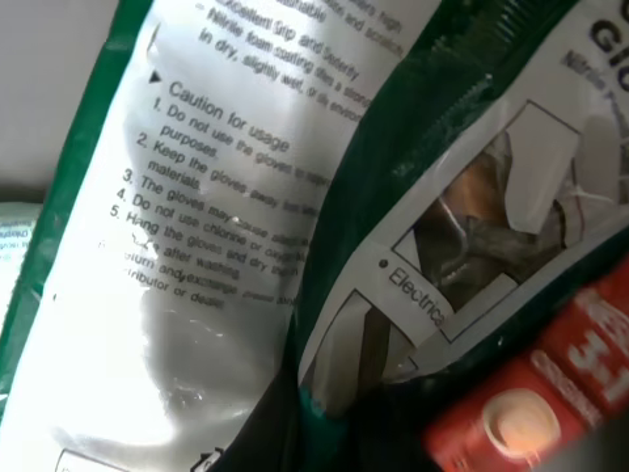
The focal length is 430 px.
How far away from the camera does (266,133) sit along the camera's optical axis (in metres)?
0.100

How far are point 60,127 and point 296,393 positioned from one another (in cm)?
8.8

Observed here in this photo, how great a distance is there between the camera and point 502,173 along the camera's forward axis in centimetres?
8.4

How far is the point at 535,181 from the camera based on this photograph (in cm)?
8.5

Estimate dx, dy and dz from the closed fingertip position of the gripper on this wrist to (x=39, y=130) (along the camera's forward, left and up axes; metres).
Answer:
(0.013, 0.070, 0.061)

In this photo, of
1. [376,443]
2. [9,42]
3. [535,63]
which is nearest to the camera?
[376,443]

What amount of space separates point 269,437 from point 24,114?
0.332ft

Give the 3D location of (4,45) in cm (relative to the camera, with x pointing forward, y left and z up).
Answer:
(10.6, 7.7, 4.7)

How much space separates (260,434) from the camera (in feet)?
0.205

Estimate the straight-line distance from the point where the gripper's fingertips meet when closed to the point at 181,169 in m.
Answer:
0.059

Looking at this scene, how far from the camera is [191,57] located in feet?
0.322

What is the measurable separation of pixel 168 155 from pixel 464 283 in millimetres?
72

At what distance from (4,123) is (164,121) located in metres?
0.045

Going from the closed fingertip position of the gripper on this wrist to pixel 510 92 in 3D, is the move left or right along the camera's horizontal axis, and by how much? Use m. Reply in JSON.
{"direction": "right", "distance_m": 0.038}

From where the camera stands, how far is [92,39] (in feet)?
0.343

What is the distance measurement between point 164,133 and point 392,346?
70mm

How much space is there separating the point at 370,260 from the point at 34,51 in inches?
3.83

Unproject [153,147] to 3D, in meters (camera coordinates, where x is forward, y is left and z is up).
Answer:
(0.100, 0.038, 0.021)

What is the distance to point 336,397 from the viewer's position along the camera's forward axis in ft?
0.263

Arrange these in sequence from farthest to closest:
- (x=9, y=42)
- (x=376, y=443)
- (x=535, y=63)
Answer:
(x=9, y=42) > (x=535, y=63) > (x=376, y=443)

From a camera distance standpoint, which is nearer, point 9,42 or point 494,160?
point 494,160

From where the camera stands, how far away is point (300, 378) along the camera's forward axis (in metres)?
0.081

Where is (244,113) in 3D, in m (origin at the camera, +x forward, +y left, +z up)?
(0.099, 0.016, 0.029)

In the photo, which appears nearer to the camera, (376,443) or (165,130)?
(376,443)

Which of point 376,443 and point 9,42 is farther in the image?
point 9,42

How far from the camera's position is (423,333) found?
3.36 inches
